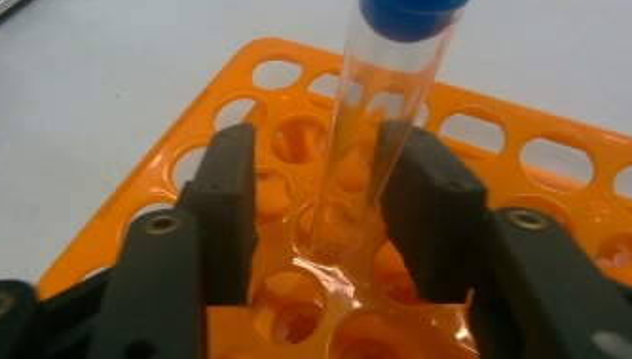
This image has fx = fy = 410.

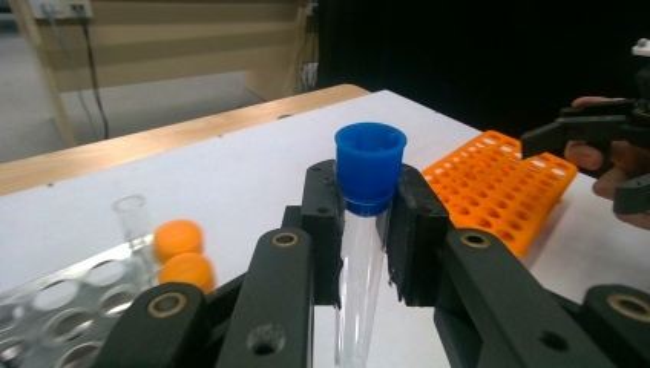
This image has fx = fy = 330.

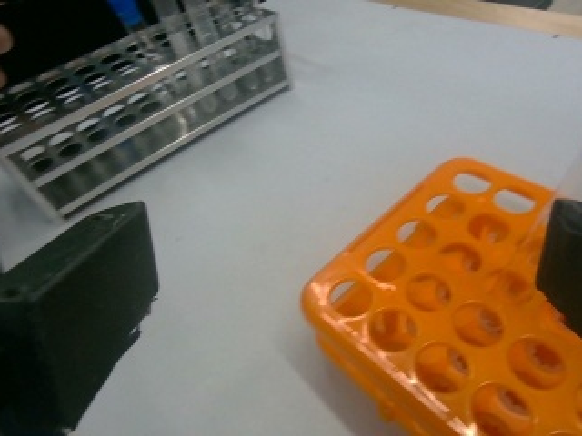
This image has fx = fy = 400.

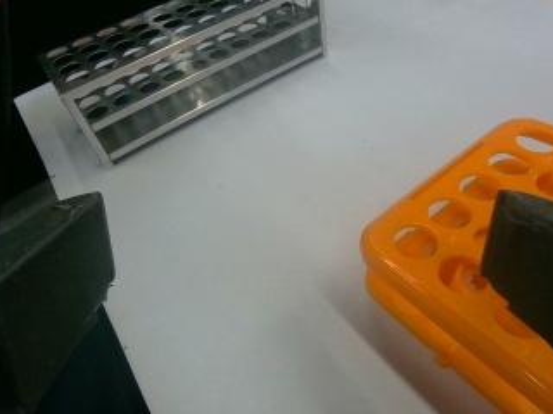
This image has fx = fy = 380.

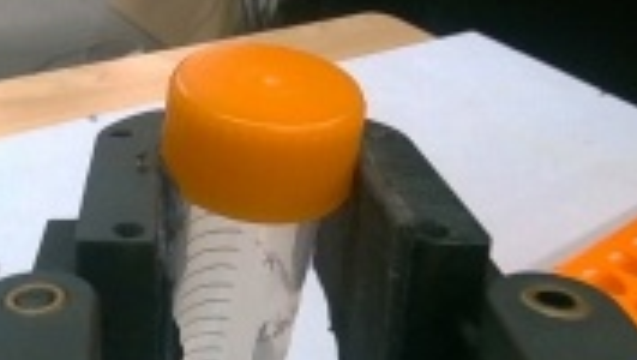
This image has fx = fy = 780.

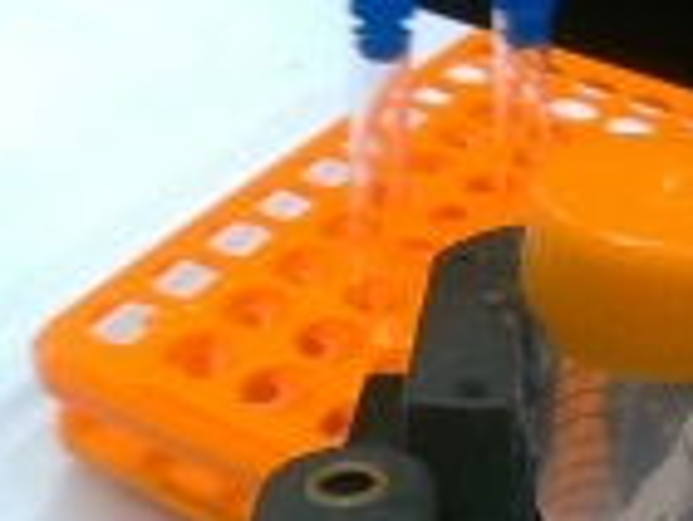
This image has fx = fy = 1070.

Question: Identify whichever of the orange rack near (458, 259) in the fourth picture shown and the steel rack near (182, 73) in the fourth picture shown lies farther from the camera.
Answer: steel rack

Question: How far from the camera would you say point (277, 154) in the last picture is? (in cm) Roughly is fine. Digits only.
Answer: 44

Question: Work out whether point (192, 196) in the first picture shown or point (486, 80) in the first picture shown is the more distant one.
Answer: point (486, 80) in the first picture shown

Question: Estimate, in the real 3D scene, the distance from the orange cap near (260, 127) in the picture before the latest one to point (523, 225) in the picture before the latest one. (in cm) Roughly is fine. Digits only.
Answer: 40

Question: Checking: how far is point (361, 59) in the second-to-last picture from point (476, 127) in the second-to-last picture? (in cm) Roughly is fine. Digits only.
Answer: 11

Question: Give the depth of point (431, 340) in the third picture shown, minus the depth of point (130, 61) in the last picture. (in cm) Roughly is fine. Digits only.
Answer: -36

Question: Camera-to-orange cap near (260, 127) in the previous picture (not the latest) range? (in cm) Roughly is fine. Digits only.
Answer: 9

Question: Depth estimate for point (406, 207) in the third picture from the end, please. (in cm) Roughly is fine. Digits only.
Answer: 17

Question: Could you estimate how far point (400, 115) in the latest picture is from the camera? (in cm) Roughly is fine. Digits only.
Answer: 27

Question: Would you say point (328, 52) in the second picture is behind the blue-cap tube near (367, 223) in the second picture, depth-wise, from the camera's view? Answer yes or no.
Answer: Yes

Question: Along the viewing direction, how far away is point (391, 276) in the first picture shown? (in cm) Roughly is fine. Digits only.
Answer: 10

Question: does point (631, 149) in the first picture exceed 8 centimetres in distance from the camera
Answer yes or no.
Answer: Yes

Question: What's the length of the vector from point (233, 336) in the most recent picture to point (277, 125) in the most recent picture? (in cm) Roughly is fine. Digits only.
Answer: 20

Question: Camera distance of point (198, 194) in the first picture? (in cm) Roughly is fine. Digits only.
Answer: 7

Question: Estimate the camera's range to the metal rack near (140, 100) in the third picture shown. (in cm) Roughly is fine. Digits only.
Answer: 34

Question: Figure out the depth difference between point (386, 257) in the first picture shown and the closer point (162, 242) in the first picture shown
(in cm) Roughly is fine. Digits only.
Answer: 3

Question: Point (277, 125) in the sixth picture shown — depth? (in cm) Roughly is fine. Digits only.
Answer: 46

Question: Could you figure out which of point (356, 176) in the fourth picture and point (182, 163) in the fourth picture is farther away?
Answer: point (182, 163) in the fourth picture

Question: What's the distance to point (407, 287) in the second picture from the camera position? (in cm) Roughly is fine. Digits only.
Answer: 9

